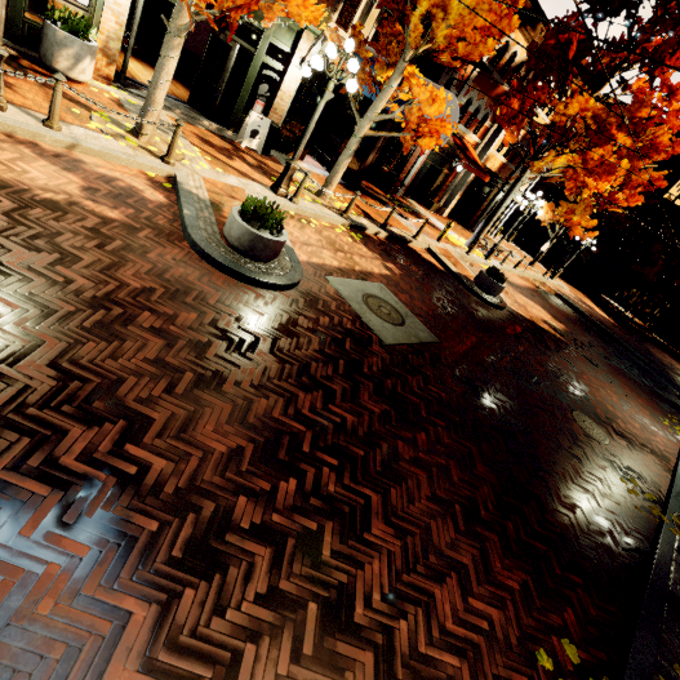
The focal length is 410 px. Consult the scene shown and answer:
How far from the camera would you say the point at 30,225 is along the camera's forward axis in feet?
15.9

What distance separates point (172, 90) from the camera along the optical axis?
43.1ft

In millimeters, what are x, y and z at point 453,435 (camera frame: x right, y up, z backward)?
(1712, -1446, -6294)

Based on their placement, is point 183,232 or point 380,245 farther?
point 380,245

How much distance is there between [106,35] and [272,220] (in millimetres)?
7191

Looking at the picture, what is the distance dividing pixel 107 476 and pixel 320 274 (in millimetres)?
5991

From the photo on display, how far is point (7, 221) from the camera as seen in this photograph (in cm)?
470

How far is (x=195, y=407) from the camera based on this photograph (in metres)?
4.08

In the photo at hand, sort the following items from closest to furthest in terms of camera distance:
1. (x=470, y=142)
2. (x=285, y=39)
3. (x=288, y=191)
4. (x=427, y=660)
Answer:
1. (x=427, y=660)
2. (x=288, y=191)
3. (x=285, y=39)
4. (x=470, y=142)

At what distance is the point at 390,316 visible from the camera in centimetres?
858

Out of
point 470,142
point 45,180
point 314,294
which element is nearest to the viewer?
point 45,180

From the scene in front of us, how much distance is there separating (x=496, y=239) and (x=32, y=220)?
3028cm

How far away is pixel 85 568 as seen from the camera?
2.60m

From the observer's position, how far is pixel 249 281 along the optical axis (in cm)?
649

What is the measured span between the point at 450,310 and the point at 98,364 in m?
9.16

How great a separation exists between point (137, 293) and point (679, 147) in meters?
28.0

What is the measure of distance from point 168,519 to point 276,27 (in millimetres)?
13377

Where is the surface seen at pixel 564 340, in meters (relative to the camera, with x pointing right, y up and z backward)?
(8.59, 0.00, -16.12)

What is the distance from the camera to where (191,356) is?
15.1 feet

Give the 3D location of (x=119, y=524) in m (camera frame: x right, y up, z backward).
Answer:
(-1.58, -1.32, -2.90)

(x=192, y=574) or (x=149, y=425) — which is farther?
(x=149, y=425)

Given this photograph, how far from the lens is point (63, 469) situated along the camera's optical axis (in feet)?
9.79

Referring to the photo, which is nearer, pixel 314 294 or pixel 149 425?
pixel 149 425
